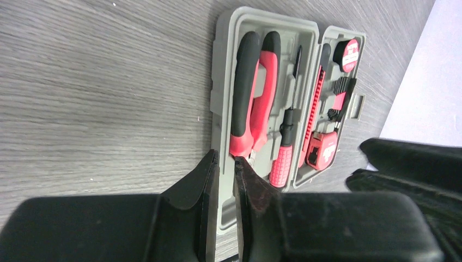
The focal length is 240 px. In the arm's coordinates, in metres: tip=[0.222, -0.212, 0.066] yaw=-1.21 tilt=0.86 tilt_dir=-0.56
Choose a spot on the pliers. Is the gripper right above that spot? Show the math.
Pliers: pixel (243, 147)
Spot straight below the gripper: (177, 134)
Offset right in the image ≈ 0.049 m
Offset up in the image ≈ -0.018 m
Image right, in the arm's axes = (cos(yaw), sin(yaw)) = (cos(-1.21), sin(-1.21)) = (0.353, -0.936)
Image up, in the arm's axes = (-sin(yaw), cos(yaw)) = (0.936, 0.353)
Move = offset right · image right + offset up · image up = 0.049 · (0.353, -0.936) + (-0.018) · (0.936, 0.353) = (0.000, -0.052) m
Target = tip + move = (0.222, -0.212) + (0.000, -0.052) = (0.222, -0.264) m
Distance to move = √(0.000² + (-0.052)²) = 0.052 m
Lined up (within 0.02 m)? 0.052 ≥ 0.02, so no
